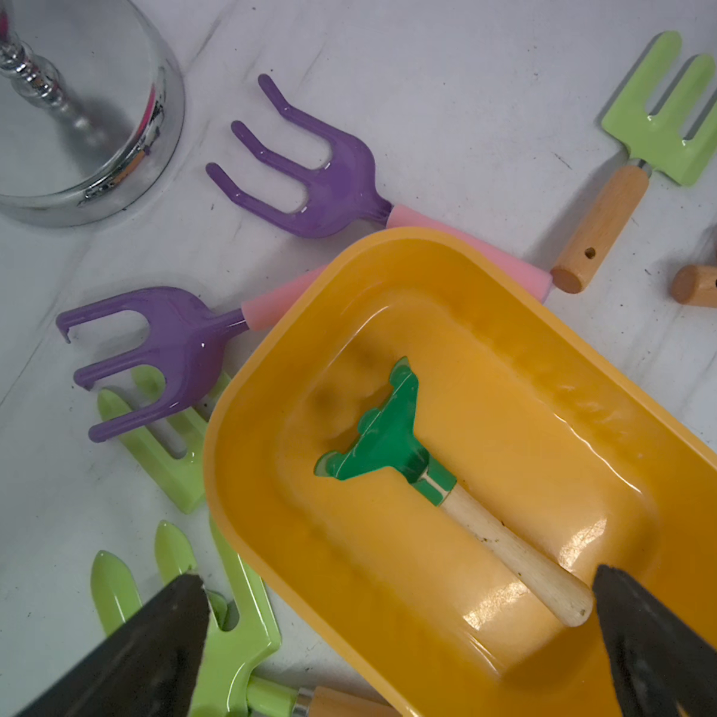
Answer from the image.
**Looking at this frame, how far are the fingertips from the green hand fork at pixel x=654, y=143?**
Around 28.7 cm, I'd say.

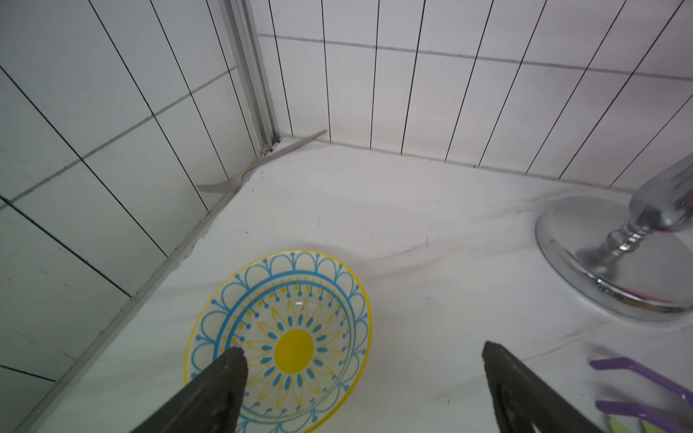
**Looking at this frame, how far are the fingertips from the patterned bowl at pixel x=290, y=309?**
Around 13.6 cm, I'd say.

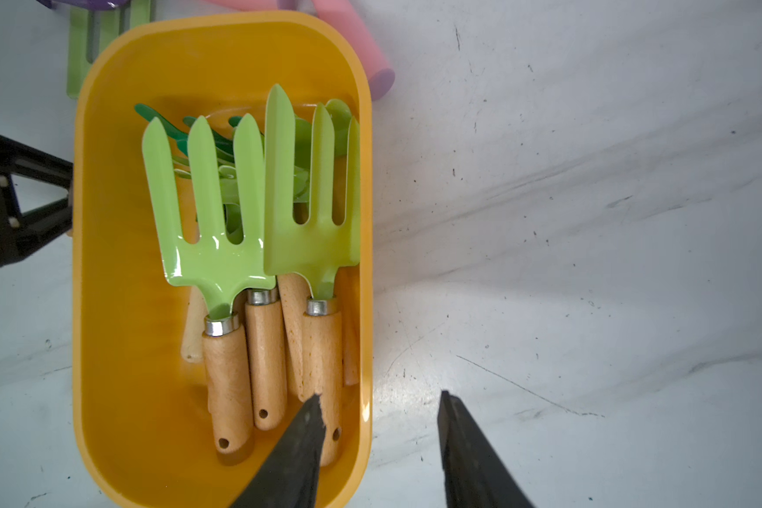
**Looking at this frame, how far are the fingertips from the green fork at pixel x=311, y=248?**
Around 9.4 cm, I'd say.

